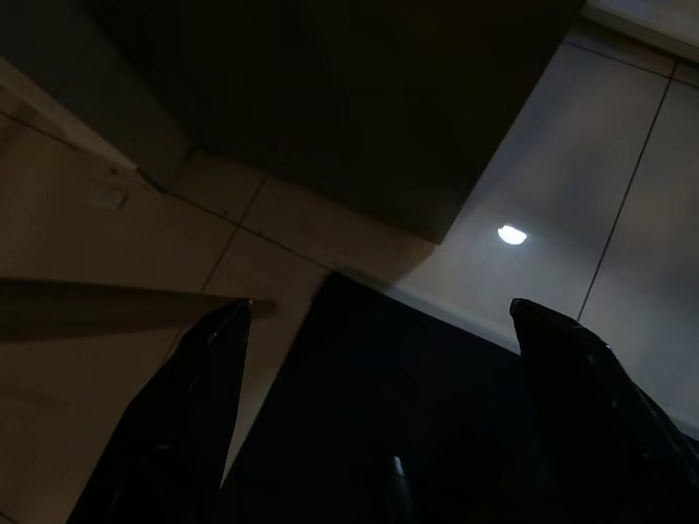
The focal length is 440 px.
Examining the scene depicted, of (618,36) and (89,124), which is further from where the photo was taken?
(618,36)

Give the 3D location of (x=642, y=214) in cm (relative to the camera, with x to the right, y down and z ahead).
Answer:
(52.1, -8.7, 77.4)

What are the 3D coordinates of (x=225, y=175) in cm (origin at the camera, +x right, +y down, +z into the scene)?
(-24.0, -17.0, 84.3)

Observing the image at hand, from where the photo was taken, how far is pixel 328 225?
0.807 m

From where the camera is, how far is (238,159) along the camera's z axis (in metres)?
0.831

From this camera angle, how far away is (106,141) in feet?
2.123

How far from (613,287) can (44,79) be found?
34.64 inches

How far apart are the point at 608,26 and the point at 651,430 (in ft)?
3.400

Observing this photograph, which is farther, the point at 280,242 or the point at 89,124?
the point at 280,242

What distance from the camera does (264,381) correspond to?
0.746 meters

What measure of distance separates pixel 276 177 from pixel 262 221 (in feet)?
0.290

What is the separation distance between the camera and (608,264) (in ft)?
2.469

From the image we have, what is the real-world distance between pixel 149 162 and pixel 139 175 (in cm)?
3.0

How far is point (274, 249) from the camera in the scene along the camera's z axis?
80.4cm

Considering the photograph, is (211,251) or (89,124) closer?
(89,124)

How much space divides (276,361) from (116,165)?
1.614 ft

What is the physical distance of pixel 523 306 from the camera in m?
0.109

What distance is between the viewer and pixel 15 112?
2.850ft

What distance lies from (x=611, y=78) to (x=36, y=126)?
3.717 ft

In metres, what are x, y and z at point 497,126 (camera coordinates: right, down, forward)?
(0.126, -0.117, 0.372)

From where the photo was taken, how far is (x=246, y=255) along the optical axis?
0.805 meters
